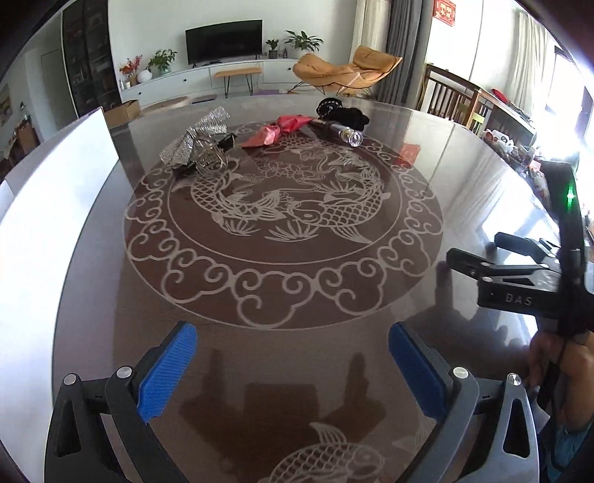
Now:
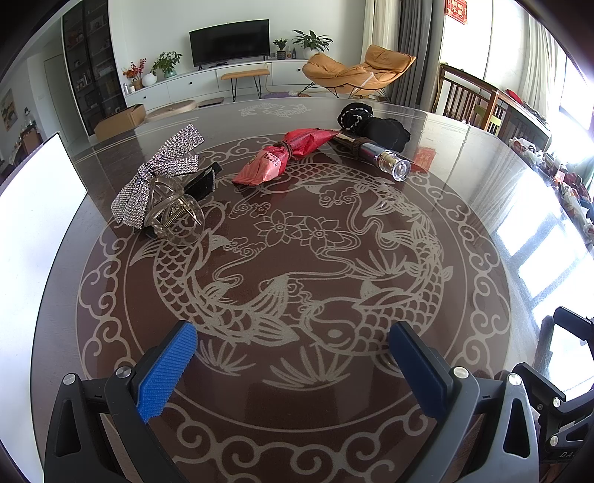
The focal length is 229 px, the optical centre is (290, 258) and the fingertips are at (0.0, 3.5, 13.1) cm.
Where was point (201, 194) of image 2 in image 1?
[225, 149]
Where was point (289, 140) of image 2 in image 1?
[280, 121]
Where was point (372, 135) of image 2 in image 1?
[339, 119]
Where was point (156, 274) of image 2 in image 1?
[193, 193]
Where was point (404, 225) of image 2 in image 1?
[356, 170]
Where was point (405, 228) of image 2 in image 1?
[357, 172]
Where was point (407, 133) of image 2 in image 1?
[366, 118]
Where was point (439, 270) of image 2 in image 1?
[379, 193]
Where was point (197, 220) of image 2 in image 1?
[223, 163]
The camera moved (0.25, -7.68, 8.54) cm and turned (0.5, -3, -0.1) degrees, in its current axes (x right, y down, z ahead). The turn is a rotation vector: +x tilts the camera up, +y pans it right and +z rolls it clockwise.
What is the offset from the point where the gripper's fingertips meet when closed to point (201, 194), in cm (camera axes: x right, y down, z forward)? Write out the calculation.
In image 1: (225, 149)
Lens distortion: too large to triangulate
Depth by eye ≈ 15.2 cm
Right of the camera ≈ -6.4 cm
Down from the camera ≈ -4.6 cm
From the fingertips = (right, down, depth) − fingertips = (-6.4, -4.6, 15.2) − (0.0, 3.5, 13.1) = (-6.4, -8.1, 2.1) cm
Between the fingers? no
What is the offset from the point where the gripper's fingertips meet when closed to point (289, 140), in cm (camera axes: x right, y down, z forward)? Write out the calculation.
In image 1: (280, 121)
Lens distortion: too large to triangulate
Depth by eye ≈ 18.9 cm
Right of the camera ≈ -0.2 cm
Down from the camera ≈ -10.7 cm
From the fingertips = (right, down, depth) − fingertips = (-0.2, -10.7, 18.9) − (0.0, 3.5, 13.1) = (-0.2, -14.2, 5.8) cm
Between the fingers? no
